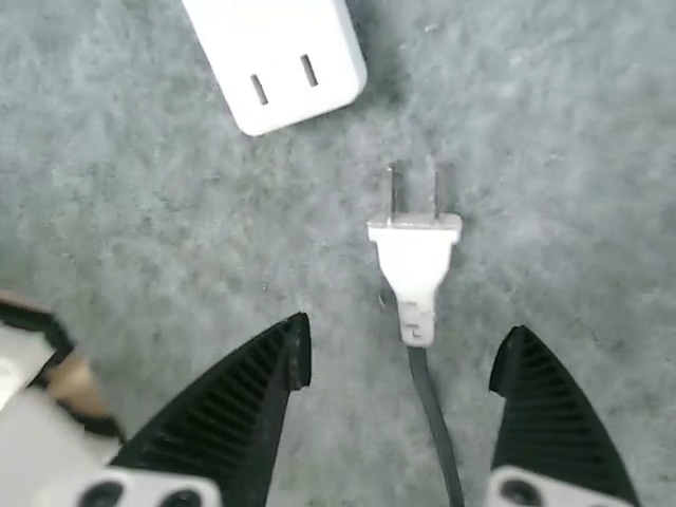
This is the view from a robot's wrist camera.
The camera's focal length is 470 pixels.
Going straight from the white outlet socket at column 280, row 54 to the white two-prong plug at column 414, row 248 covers 5.9cm.
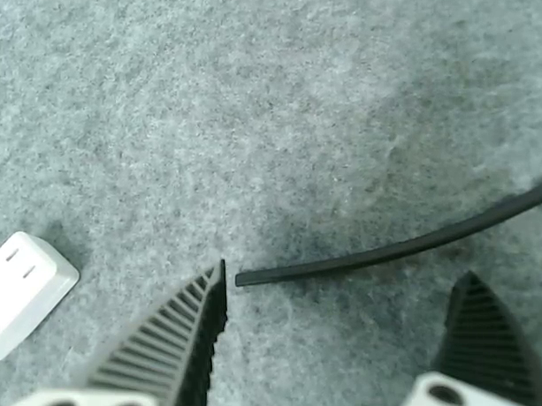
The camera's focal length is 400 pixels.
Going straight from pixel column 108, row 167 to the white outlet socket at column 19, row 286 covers 6.4cm.
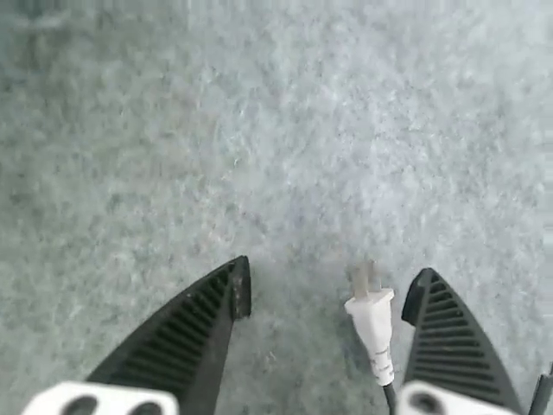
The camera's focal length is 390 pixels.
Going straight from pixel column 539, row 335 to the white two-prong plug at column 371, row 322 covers 13.8cm.
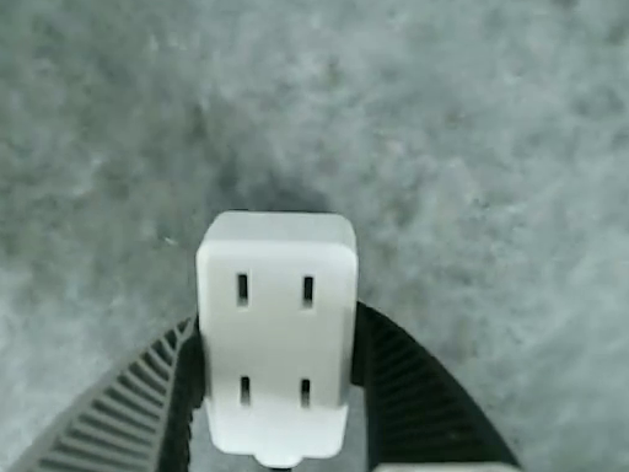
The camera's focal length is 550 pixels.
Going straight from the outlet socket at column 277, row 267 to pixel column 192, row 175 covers 4.0cm.
